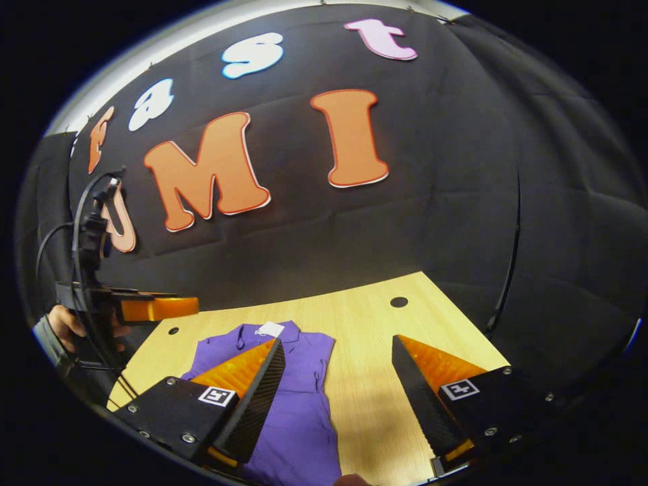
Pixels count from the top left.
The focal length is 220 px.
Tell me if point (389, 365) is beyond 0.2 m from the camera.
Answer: Yes.
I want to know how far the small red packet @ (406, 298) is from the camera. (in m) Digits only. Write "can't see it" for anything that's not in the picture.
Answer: can't see it
